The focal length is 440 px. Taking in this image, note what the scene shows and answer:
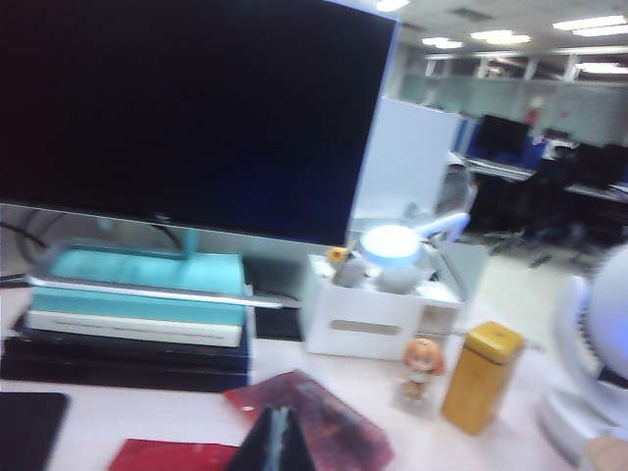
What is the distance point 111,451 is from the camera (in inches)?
18.24

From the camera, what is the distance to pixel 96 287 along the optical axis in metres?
0.554

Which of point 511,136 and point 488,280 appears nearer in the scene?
point 488,280

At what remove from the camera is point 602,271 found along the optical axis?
0.591 meters

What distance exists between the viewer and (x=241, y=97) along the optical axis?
0.558 metres

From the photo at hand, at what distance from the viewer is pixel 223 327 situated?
23.04 inches

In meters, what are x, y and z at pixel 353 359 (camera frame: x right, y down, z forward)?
(0.050, 0.197, 0.715)

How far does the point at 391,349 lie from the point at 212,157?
409mm

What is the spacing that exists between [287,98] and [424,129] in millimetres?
524

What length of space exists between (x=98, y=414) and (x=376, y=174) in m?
0.690

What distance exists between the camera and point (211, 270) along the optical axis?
67.3cm

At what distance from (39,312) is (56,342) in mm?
42

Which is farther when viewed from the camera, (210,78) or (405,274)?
(405,274)

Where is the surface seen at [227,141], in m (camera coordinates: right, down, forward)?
(-0.122, -0.122, 0.572)

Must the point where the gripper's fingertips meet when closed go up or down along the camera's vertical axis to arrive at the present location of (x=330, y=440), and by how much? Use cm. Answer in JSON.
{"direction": "down", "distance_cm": 19.0}

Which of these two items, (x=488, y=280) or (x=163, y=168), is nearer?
(x=163, y=168)

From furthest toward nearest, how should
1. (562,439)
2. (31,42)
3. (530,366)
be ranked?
(530,366) > (562,439) > (31,42)

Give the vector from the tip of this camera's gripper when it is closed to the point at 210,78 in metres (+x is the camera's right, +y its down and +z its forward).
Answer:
(-0.127, -0.231, 0.448)

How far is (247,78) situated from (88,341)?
0.374 meters

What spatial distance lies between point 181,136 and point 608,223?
4535 mm

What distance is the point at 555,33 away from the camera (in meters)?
4.531

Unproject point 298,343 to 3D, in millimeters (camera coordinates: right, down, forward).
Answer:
(-39, 175, 724)

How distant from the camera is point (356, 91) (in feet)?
1.935

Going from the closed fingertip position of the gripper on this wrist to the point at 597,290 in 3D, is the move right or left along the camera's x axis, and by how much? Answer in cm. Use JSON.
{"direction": "right", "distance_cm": 36.8}

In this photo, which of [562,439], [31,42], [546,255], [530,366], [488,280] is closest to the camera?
[31,42]

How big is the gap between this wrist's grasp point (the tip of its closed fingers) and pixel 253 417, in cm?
47.1

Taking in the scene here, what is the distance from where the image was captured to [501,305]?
9.982 feet
